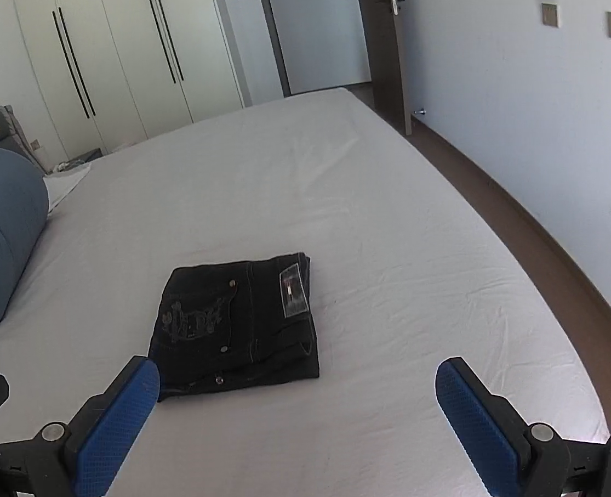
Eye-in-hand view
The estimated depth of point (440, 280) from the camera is 543 millimetres.
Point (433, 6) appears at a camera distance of 1863 millimetres.
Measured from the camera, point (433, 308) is 500 millimetres away.
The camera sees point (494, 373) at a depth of 386 millimetres.
